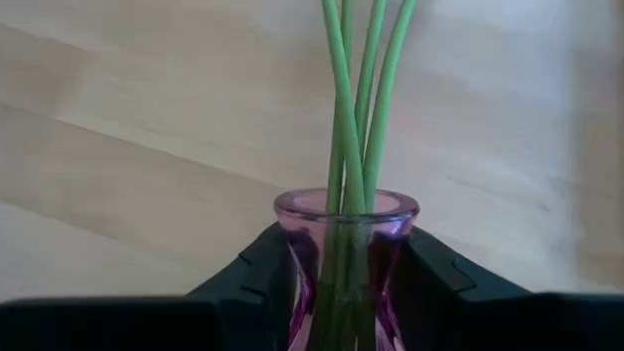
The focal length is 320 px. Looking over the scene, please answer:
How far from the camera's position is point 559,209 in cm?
16.8

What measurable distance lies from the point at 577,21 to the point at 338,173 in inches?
9.11

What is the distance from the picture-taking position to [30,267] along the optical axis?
15.2 centimetres

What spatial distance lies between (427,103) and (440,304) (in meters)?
0.149

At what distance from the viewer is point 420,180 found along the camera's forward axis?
0.567ft

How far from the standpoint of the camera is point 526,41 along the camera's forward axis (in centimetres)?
21.0

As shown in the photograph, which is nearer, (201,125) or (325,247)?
(325,247)

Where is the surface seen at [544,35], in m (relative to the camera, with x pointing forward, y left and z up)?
(0.212, -0.155, 0.093)

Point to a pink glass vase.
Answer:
(346,217)

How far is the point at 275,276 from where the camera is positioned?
6.4 centimetres

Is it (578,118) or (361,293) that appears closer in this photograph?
(361,293)

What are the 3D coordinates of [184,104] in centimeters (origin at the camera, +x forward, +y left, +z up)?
(18.7, 7.5, 4.2)

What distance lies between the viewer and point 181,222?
0.530ft

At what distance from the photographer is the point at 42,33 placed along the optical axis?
0.670 feet

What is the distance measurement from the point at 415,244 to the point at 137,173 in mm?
152

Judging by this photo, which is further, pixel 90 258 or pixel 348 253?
pixel 90 258

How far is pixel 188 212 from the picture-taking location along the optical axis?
0.164 m

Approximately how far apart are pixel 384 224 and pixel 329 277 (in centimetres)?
2.0
